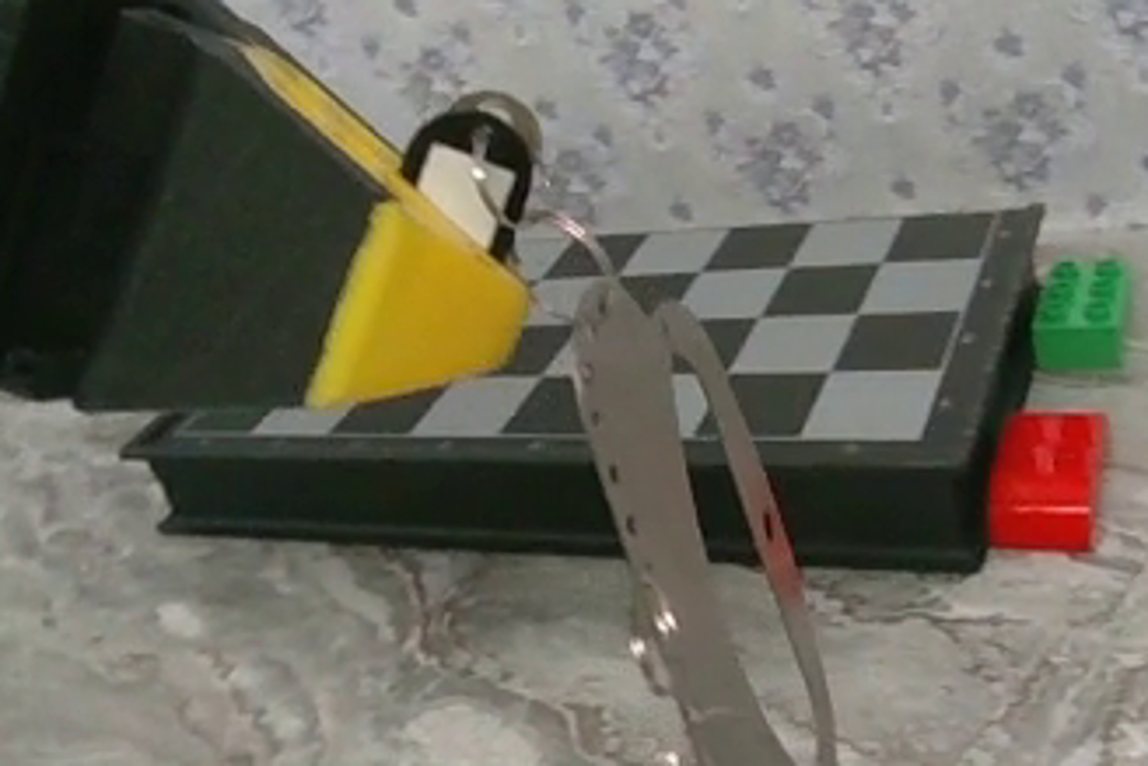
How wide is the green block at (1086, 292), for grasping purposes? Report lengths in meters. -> About 0.035 meters across.
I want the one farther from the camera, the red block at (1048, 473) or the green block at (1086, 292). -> The green block is farther.
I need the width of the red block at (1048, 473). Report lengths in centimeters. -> Looks like 3.4 centimeters.
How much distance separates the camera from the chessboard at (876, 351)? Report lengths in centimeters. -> 49.3 centimeters from the camera.
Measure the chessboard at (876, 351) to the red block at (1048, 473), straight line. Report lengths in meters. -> Around 0.080 meters.
